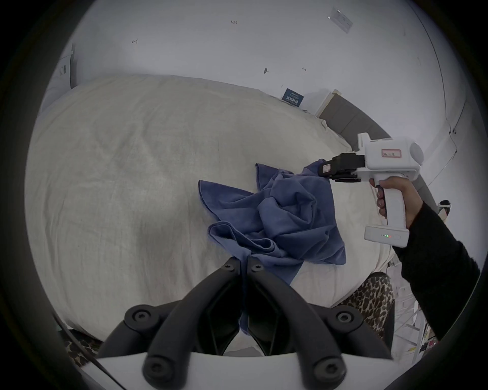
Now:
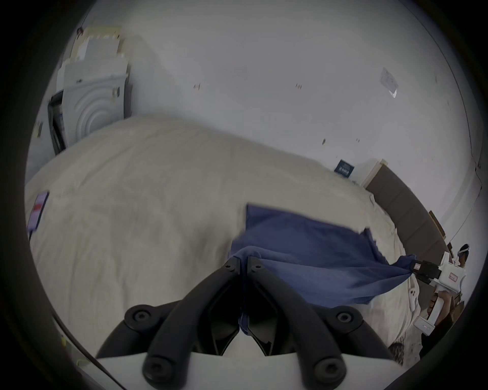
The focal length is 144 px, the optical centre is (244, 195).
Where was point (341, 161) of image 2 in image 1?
[288, 90]
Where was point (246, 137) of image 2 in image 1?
[185, 76]
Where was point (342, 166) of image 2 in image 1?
[290, 95]
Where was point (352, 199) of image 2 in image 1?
[297, 118]
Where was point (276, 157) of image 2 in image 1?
[210, 84]
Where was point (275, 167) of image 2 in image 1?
[204, 89]
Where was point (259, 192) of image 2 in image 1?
[178, 101]
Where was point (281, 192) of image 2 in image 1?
[203, 101]
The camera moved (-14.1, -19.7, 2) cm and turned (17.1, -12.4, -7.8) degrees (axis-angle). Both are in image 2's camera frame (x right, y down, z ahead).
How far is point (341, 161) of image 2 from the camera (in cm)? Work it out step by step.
Match in image 1: (288, 90)
Lens distortion: too large to triangulate
Depth ≈ 97.8 cm
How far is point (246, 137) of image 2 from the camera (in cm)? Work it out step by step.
Match in image 1: (185, 76)
Lens distortion: too large to triangulate
Depth ≈ 96.6 cm
